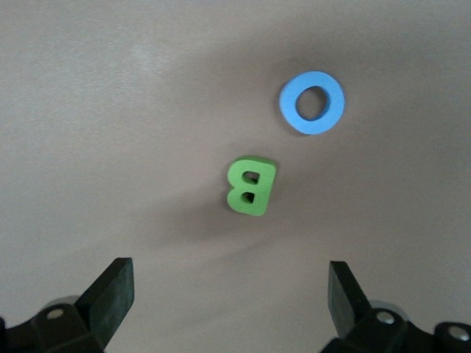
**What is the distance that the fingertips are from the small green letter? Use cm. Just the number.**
5.6

